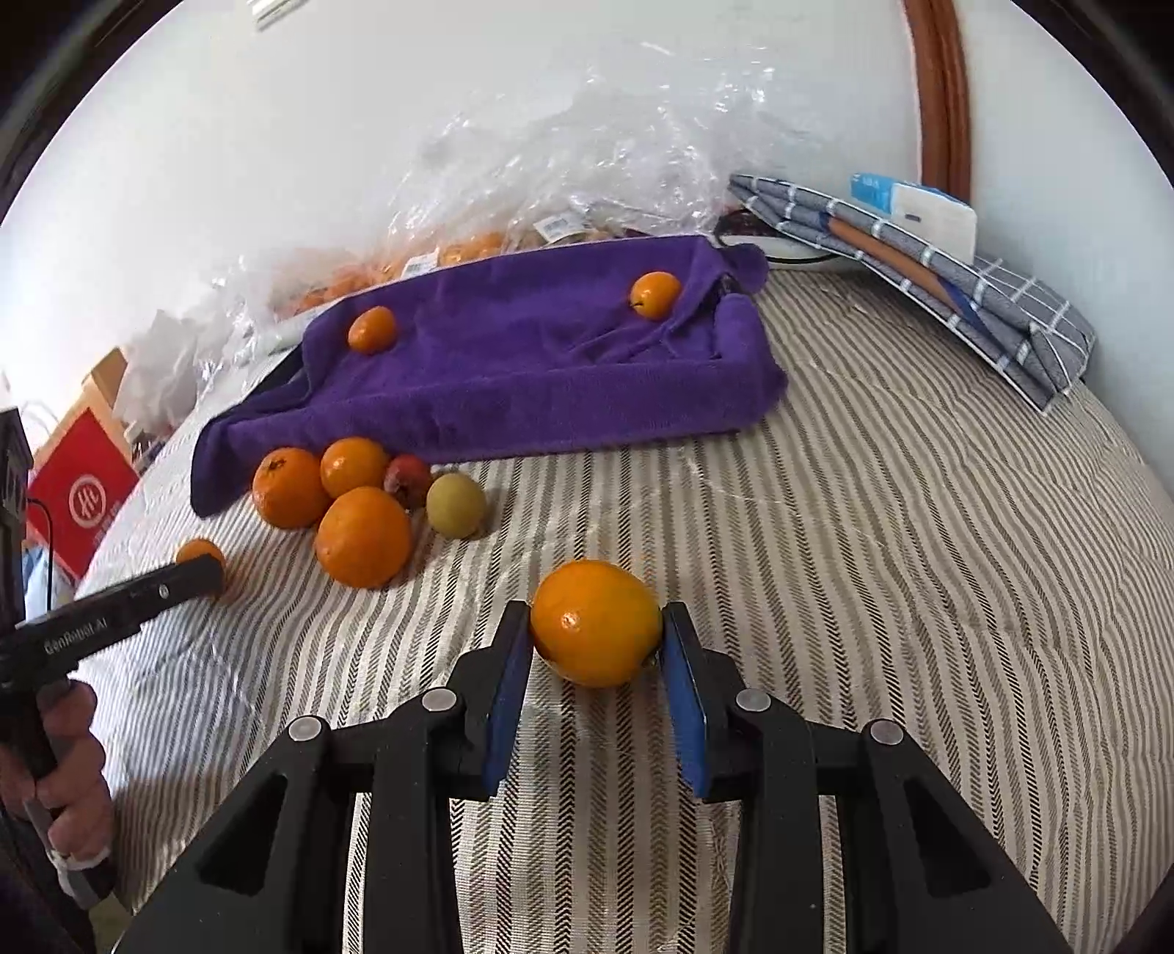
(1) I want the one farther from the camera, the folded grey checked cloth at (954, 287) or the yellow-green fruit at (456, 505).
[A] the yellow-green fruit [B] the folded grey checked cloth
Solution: B
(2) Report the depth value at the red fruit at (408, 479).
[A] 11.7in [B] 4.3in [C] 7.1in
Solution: C
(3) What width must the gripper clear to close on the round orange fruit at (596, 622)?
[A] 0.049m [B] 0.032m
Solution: B
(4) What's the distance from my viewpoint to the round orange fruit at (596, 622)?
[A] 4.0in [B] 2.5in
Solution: A
